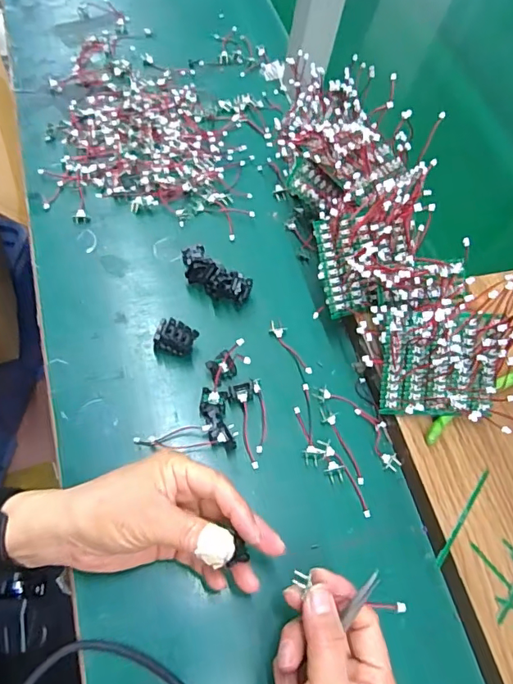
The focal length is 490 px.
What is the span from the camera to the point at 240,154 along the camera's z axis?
533 millimetres

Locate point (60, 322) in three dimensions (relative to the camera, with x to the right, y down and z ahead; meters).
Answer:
(-0.165, -0.017, 0.425)

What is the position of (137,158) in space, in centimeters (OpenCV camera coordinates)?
(-11.9, -18.6, 50.7)

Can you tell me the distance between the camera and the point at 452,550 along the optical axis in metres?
0.345

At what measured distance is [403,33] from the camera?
1.091 meters

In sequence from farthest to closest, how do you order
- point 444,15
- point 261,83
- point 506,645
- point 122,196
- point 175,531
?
point 444,15 > point 261,83 > point 122,196 > point 506,645 > point 175,531

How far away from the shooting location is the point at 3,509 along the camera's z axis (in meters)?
0.308

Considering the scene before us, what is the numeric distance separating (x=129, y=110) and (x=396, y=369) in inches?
15.78

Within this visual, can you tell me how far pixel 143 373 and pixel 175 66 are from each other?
1.315 ft

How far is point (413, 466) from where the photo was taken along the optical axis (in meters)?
0.391

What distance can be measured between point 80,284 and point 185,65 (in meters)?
0.333

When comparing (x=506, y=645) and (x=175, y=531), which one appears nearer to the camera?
(x=175, y=531)

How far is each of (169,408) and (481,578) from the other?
0.262m

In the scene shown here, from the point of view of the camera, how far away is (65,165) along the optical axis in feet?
1.642

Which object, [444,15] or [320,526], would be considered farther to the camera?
[444,15]

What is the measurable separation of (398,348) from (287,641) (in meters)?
0.210

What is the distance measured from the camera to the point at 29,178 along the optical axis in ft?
1.618

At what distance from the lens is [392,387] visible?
0.377 metres

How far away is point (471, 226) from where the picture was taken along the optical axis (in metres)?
0.982

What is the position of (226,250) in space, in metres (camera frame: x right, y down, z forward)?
(-0.028, -0.089, 0.479)

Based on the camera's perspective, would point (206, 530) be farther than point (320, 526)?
No

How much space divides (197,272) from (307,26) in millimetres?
330

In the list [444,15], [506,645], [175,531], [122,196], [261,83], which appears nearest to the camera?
[175,531]
